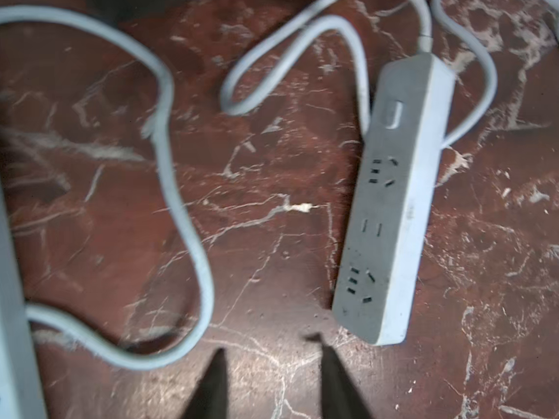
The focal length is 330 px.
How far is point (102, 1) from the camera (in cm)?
17.1
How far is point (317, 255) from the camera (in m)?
0.237
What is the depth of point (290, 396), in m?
0.225
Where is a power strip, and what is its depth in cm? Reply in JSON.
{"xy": [397, 176], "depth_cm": 20.9}
